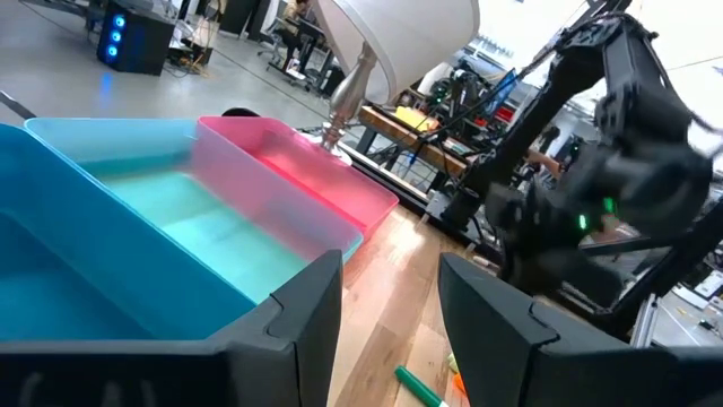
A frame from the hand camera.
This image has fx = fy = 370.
Estimate the left/right move needed to align the gripper with the green marker @ (x=420, y=390).

4.0 cm right

In the wrist image, what vertical offset does the green marker @ (x=420, y=390) have from the end effector's pointing axis?

20.6 cm down

What's the forward offset of the green marker @ (x=420, y=390) from the fingertips along the tool axis?

15.0 cm

